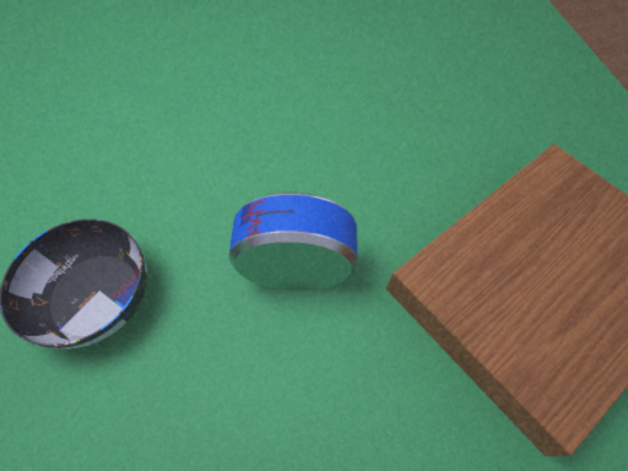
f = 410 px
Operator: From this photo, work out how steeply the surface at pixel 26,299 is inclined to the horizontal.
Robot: 64°
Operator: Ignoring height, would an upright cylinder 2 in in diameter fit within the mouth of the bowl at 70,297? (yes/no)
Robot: yes
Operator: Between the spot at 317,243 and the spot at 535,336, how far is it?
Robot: 6 in
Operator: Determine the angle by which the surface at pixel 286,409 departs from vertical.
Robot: 90°
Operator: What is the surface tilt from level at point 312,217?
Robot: 16°
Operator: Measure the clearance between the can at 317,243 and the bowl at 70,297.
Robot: 2 in
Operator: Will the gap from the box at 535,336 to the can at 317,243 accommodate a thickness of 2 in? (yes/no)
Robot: no
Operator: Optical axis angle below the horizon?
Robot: 61°
